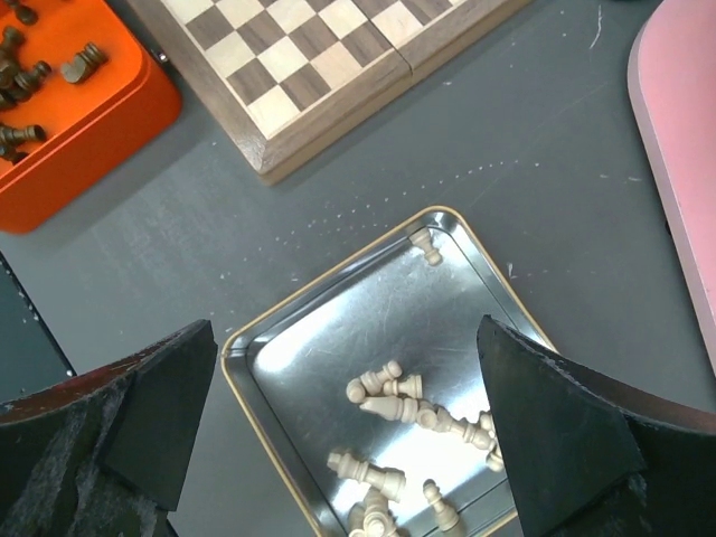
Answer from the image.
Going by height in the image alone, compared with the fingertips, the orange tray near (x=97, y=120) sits higher.
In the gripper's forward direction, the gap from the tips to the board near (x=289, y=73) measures 10.0in.
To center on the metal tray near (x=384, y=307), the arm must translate right.
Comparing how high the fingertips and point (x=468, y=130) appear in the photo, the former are lower.
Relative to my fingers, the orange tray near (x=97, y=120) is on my left.
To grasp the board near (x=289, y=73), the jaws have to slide left.
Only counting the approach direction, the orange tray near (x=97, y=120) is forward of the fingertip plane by 8.0in.
